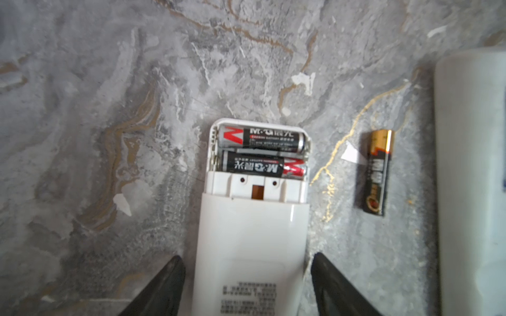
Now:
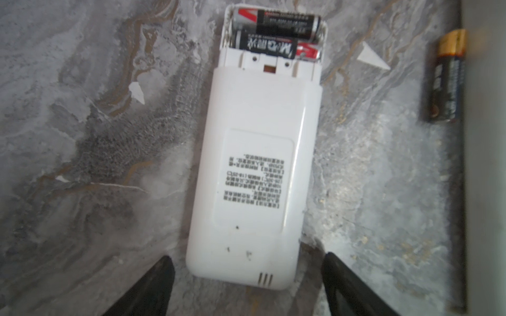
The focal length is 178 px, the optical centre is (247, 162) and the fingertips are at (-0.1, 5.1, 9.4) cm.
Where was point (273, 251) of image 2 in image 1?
out of view
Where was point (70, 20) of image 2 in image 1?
[42, 132]
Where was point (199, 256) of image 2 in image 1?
out of view
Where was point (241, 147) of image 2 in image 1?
[233, 275]
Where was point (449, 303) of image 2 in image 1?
out of view
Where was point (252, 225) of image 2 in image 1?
out of view
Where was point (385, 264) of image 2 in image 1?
out of view
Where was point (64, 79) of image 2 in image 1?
[41, 195]
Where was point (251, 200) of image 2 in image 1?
out of view
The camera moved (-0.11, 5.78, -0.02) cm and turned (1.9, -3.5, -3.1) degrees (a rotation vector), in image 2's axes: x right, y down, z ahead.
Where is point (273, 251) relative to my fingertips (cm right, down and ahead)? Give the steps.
In image 1: out of view, so can't triangulate
Estimated depth ≈ 8.3 cm
Right of the camera ≈ 1.2 cm
Down from the camera ≈ 3.9 cm
From the fingertips = (right, down, depth) − fingertips = (1.2, 3.9, 8.3) − (-0.1, 5.1, 9.4) = (1.3, -1.2, -1.1) cm
Is that point where the fingertips would close? maybe
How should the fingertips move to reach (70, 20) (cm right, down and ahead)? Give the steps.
In image 1: (42, 132)
Lens distortion: small
Without the rotation = (42, 132) rotated by (-1.9, 3.5, 3.1) degrees = (68, 130)
Disparity in y = 130 − 20 = 110 px
Pixels from centre = 130 − 162 = -32 px
Depth = (focal length × move down − pixels from centre × move ahead) ÷ disparity = (178 × 5.78 − (-32) × (-0.02)) ÷ 110 = (1028.84 − 0.64) ÷ 110 = 1028.2 ÷ 110 = 9.3 cm
Right of the camera ≈ -9.2 cm
Down from the camera ≈ -7.1 cm
From the fingertips = (right, down, depth) − fingertips = (-9.2, -7.1, 9.3) − (-0.1, 5.1, 9.4) = (-9.1, -12.2, -0.1) cm
Is that point where the fingertips would close? no
